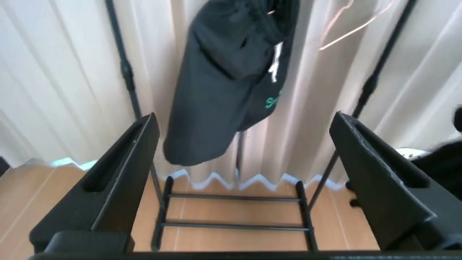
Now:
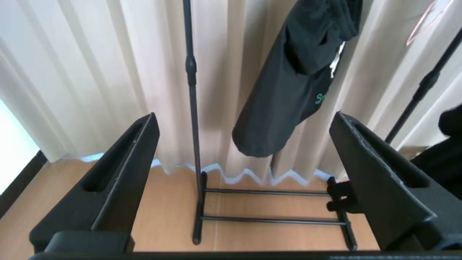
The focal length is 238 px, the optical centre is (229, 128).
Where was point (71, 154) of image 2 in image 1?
[35, 160]
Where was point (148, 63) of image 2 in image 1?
[99, 67]
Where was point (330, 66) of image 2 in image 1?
[269, 70]
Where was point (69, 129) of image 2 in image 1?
[31, 134]
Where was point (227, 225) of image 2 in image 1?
[189, 231]
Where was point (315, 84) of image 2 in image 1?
[257, 88]
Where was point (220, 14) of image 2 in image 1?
[163, 18]
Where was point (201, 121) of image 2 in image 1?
[161, 126]
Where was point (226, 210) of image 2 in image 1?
[189, 216]
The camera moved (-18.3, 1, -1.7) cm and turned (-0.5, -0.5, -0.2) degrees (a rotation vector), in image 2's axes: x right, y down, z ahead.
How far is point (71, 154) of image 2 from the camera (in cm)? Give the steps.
In image 1: (35, 160)
Lens distortion: small
With the camera's turn undone = (35, 160) rotated by (0.5, 0.5, 0.2) degrees = (39, 157)
Shift in x = 39 - 71 = -32 px
Pixels from centre = 39 - 229 = -190 px
Depth = (focal length * move right - pixels from centre * move ahead) / shift = (238 * (-18.3) - (-190) * (-1.7)) / (-32) = (-4355.4 - 323) / (-32) = -4678.4 / (-32) = 146.2 cm
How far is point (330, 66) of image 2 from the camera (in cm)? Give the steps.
In image 1: (269, 70)
Lens distortion: small
With the camera's turn undone = (269, 70) rotated by (0.5, 0.5, 0.2) degrees = (271, 68)
Shift in x = 271 - 330 = -59 px
Pixels from centre = 271 - 229 = 42 px
Depth = (focal length * move right - pixels from centre * move ahead) / shift = (238 * (-18.3) - 42 * (-1.7)) / (-59) = (-4355.4 - (-71.4)) / (-59) = -4284 / (-59) = 72.6 cm
